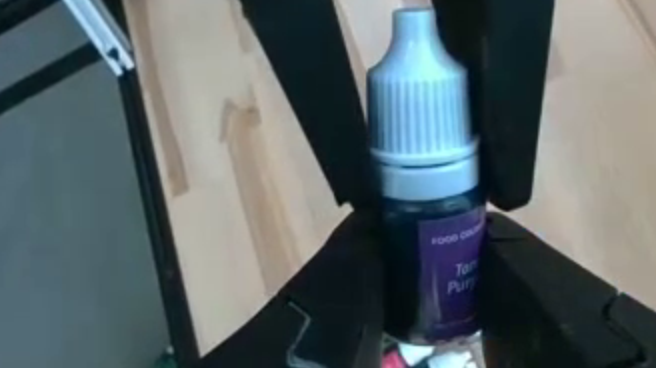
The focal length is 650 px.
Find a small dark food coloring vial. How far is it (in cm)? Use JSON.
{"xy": [419, 111], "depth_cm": 8.6}
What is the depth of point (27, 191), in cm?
165.9
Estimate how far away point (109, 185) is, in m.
1.576
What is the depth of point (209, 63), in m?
0.533
